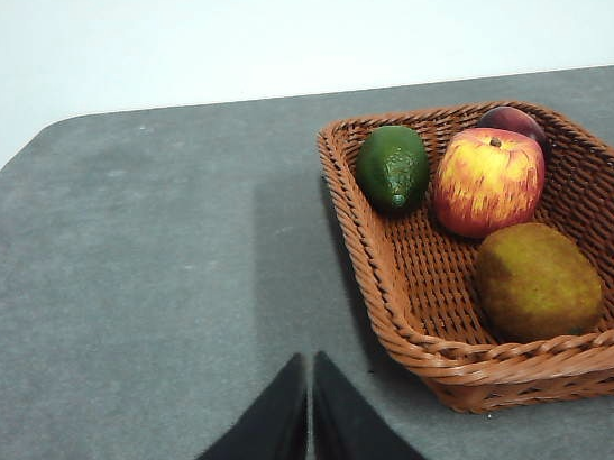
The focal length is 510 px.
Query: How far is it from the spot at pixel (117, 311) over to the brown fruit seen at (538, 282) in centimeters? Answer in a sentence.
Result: The distance of the spot at pixel (117, 311) from the brown fruit seen at (538, 282) is about 25.3 centimetres.
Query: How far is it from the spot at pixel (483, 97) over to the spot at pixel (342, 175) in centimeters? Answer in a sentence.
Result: The distance of the spot at pixel (483, 97) from the spot at pixel (342, 175) is about 39.7 centimetres.
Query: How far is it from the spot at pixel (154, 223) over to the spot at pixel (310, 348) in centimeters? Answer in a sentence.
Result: The distance of the spot at pixel (154, 223) from the spot at pixel (310, 348) is about 20.5 centimetres.
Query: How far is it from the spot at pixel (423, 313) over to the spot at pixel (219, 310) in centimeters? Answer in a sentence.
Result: The distance of the spot at pixel (423, 313) from the spot at pixel (219, 310) is about 12.9 centimetres.
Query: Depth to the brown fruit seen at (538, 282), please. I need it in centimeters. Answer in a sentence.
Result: The depth of the brown fruit seen at (538, 282) is 24.5 centimetres.
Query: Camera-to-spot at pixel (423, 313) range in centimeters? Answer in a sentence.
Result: In camera coordinates, the spot at pixel (423, 313) has a depth of 29.5 centimetres.
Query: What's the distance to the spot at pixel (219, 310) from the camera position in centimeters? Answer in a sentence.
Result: Relative to the camera, the spot at pixel (219, 310) sits at a depth of 32.8 centimetres.
